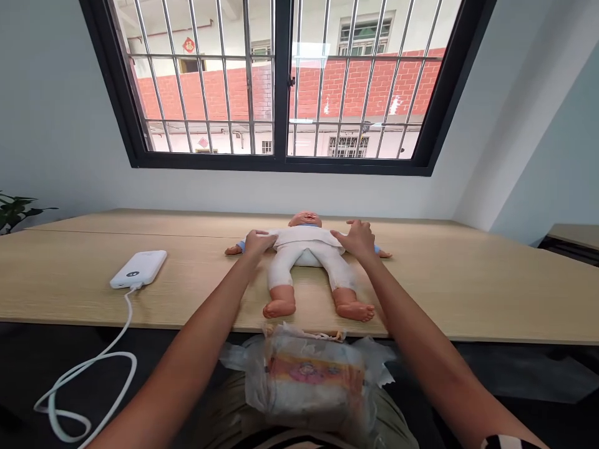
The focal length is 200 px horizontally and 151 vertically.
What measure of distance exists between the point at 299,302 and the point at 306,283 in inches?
2.43

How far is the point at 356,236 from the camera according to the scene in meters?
0.418

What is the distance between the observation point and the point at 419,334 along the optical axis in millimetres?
271

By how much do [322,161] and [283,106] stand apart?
0.339 meters

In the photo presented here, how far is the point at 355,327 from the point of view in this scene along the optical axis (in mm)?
321

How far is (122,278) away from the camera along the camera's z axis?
38.9 cm

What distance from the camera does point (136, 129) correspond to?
2.764 feet

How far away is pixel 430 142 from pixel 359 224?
2.654 ft

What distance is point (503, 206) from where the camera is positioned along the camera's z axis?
2.804 ft

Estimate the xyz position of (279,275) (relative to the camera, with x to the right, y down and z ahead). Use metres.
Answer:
(-0.040, 0.132, 0.389)

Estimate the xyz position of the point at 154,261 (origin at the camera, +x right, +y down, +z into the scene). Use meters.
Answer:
(-0.345, 0.117, 0.457)

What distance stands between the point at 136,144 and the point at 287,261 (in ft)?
3.363

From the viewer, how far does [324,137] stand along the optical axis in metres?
4.341

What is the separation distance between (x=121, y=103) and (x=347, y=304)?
1.249m

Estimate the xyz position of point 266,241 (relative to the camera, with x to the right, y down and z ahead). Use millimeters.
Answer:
(-74, 49, 435)

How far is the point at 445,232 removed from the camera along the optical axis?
35.34 inches

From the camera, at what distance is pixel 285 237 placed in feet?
1.825
